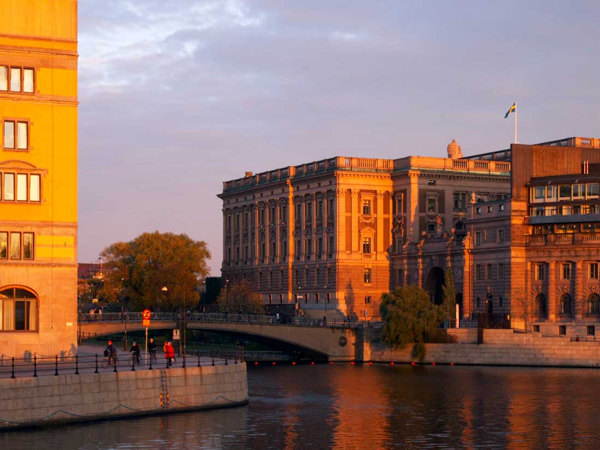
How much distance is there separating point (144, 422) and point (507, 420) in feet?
66.4

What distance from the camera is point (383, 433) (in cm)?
6914

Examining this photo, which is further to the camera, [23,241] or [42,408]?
[23,241]

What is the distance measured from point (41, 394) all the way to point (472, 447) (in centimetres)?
1987

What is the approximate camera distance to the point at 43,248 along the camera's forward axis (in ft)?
261

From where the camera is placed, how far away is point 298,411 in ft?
261

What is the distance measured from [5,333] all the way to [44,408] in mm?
15802

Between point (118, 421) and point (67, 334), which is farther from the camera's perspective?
point (67, 334)

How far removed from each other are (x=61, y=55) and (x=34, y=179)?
7262 millimetres

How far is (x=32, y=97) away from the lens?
7947 centimetres

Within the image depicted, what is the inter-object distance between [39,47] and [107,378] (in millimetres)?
21921

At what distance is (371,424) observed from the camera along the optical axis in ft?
240

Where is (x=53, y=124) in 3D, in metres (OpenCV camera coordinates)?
(-14.15, -5.75, 80.05)

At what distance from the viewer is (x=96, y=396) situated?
66451mm

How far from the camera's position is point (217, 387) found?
75.0 metres

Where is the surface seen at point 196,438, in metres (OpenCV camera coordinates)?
(-4.73, 9.72, 63.27)

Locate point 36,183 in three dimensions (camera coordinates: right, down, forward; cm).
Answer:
(-1506, -237, 7977)

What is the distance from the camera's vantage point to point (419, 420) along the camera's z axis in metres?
75.3

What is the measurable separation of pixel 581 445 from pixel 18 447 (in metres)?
25.7

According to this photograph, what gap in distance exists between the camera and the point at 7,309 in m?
78.9

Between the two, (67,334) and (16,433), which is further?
(67,334)
